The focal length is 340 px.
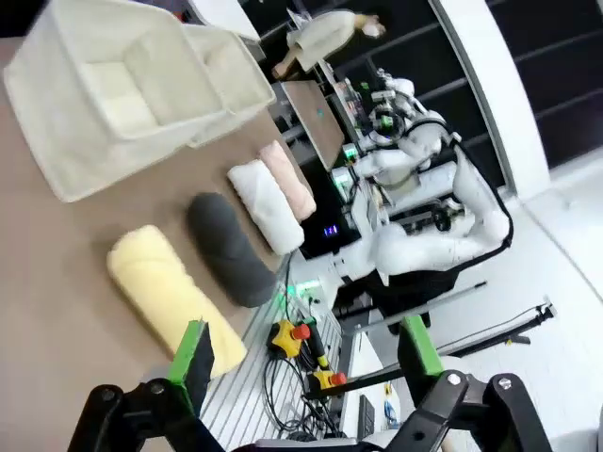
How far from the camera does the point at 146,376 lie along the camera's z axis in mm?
358

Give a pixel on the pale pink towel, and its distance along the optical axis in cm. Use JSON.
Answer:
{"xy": [287, 173], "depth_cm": 86.7}

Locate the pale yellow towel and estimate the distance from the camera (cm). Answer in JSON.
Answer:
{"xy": [165, 293], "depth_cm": 37.4}

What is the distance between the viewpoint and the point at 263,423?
70.7cm

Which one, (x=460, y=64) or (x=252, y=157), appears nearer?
(x=252, y=157)

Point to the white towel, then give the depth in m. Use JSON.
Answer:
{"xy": [266, 201], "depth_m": 0.701}

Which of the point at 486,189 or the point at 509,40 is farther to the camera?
the point at 509,40

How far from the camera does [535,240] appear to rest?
313.3 cm

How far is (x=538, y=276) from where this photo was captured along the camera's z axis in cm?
271.2

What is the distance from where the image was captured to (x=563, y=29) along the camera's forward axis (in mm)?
2781

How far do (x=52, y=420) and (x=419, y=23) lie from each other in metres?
4.341

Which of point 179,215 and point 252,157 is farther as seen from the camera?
point 252,157

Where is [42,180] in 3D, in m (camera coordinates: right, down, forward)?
(-0.306, -0.061, 0.320)

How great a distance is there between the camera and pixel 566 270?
252.0cm

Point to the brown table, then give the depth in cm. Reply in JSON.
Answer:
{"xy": [38, 283], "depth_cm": 27.9}

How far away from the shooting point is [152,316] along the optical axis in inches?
14.91

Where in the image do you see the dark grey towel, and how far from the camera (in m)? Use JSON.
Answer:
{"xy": [227, 247], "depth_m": 0.527}

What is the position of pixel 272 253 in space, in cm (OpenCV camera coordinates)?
(-6.3, 5.0, 76.7)

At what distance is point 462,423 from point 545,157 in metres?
4.899

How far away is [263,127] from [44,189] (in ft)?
2.485

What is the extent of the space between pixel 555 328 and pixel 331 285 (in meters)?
2.316

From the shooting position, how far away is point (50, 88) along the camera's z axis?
27.8 cm
